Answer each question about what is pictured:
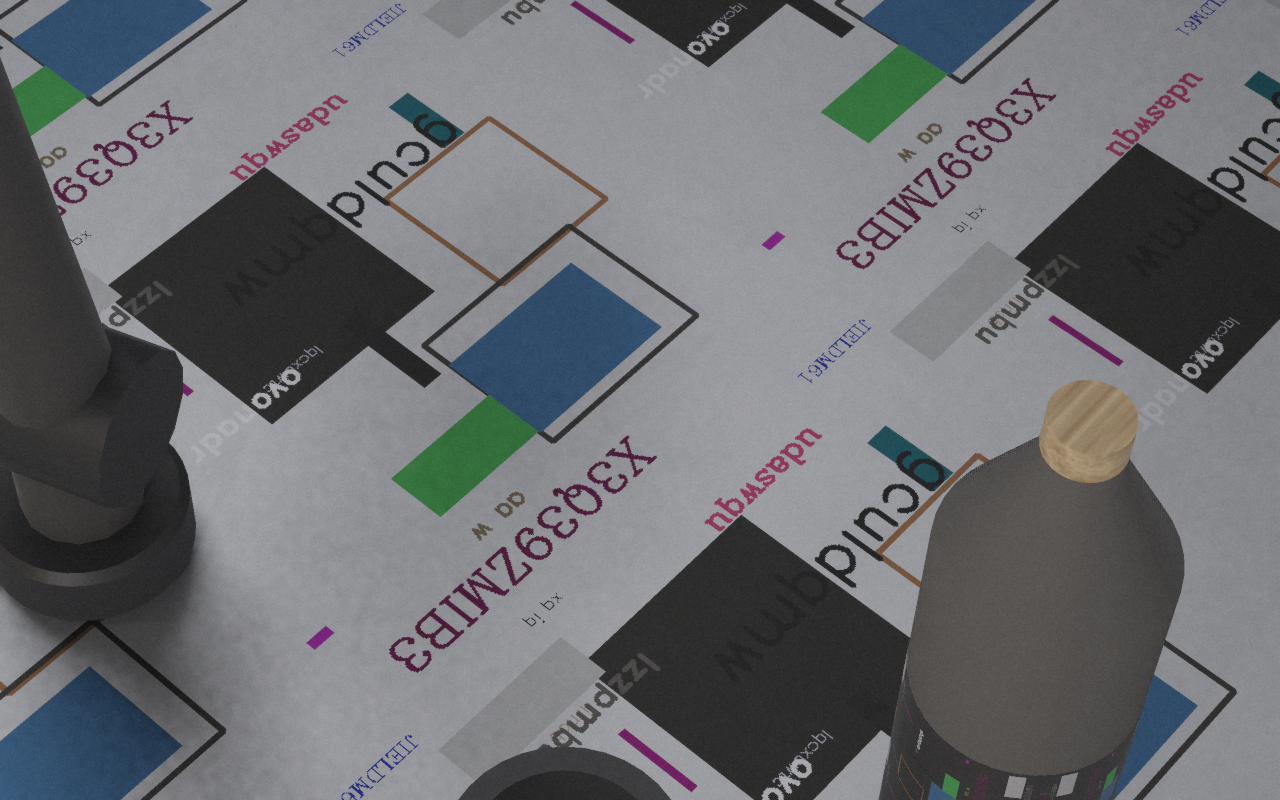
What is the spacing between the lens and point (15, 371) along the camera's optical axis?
1.095 m

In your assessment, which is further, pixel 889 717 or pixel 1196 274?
pixel 1196 274

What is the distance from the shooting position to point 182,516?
1220mm

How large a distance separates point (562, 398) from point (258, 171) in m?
0.203

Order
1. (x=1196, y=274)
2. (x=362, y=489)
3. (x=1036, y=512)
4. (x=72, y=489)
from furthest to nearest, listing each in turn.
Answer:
1. (x=1196, y=274)
2. (x=362, y=489)
3. (x=72, y=489)
4. (x=1036, y=512)

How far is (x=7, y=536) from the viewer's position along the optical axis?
120.8 centimetres

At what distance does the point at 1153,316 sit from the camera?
1.344m

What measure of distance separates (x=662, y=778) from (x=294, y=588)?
18.5 centimetres

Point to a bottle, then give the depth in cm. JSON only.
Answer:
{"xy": [1038, 616], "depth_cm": 94.7}

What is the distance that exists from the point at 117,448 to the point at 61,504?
56 millimetres

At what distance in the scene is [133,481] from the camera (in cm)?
117.1

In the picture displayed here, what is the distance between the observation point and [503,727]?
1.199 m

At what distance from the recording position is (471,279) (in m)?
1.346

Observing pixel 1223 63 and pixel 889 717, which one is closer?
pixel 889 717

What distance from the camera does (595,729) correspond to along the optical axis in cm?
119.9

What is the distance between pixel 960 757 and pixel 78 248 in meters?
0.543

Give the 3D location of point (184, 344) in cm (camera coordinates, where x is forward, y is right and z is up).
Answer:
(131.7, -21.2, 2.6)

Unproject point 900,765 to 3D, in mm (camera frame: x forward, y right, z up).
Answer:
(1071, 98, -138)
